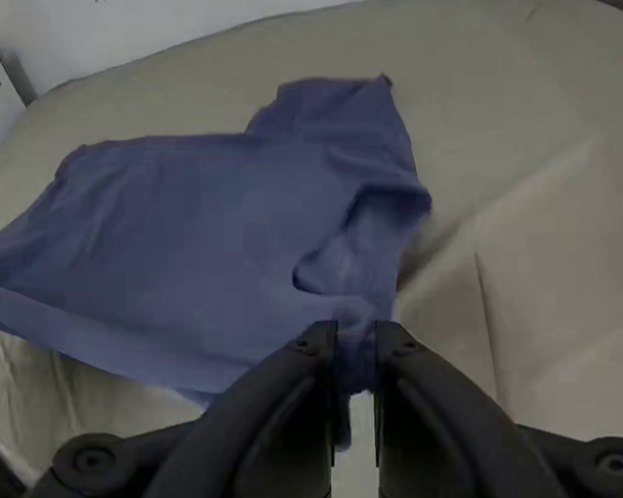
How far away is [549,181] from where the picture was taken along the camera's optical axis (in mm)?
284

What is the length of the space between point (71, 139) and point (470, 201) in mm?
828

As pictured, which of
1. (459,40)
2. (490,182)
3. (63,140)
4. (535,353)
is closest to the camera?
(535,353)

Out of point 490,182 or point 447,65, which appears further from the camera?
point 447,65

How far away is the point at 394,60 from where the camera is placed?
1.666ft

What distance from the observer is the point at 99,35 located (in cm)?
100.9

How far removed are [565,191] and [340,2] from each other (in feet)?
3.062

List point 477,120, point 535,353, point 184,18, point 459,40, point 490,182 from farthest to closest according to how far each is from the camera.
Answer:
1. point 184,18
2. point 459,40
3. point 477,120
4. point 490,182
5. point 535,353

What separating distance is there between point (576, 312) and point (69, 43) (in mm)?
1682

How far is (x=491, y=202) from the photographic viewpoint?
0.294 meters

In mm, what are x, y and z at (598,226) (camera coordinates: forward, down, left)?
(242, -7, -256)

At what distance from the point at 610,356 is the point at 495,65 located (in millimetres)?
439

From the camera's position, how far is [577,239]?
245mm

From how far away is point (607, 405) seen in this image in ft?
0.562

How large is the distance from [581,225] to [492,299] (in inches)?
4.54

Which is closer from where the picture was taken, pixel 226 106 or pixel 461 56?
pixel 461 56

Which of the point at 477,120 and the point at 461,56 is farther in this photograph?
the point at 461,56

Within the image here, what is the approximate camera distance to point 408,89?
0.441 meters

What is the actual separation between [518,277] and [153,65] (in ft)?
3.492

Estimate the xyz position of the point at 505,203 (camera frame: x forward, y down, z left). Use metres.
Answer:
(0.288, -0.037, -0.180)

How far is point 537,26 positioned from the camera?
18.41 inches

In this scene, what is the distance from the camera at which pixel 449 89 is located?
0.415 m

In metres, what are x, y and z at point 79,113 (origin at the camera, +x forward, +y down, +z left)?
(0.792, -0.331, 0.663)
